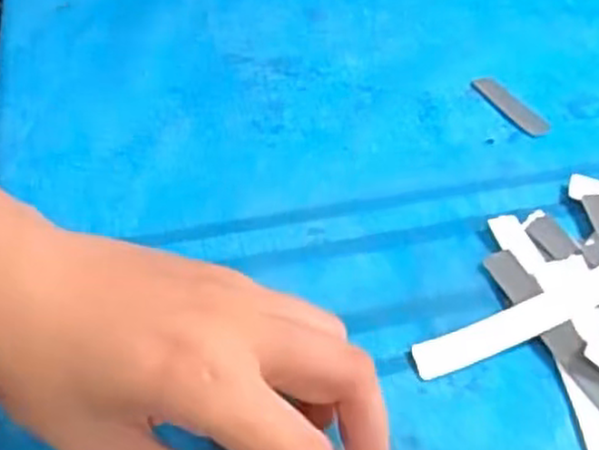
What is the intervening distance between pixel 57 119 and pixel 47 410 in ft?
0.580

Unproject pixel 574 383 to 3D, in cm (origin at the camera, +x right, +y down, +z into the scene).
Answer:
(10.1, 5.7, 27.7)

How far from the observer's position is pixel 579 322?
11.29 inches

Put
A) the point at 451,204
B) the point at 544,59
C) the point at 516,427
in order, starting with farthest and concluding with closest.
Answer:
1. the point at 544,59
2. the point at 451,204
3. the point at 516,427

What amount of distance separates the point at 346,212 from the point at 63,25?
0.198 m

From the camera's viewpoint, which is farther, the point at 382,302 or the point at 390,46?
the point at 390,46

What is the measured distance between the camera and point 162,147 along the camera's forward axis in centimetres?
35.0

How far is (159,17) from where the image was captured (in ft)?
1.330

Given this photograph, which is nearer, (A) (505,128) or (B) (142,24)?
(A) (505,128)

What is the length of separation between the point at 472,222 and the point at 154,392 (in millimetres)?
171

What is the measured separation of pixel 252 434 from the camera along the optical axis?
0.699ft

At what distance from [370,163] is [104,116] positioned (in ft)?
0.442

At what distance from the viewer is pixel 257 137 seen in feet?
1.166

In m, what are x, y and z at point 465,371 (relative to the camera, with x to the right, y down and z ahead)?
(0.062, 0.054, 0.282)

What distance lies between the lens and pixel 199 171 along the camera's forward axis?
342mm

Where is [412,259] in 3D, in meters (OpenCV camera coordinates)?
(0.048, 0.013, 0.313)

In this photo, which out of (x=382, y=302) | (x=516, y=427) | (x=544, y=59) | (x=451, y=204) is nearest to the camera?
(x=516, y=427)

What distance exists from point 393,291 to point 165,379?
0.120m

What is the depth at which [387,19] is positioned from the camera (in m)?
0.419

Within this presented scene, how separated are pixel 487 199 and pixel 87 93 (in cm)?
20.6

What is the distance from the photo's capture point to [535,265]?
0.306m

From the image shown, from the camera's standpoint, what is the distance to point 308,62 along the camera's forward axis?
0.392 metres

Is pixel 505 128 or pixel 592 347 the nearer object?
pixel 592 347
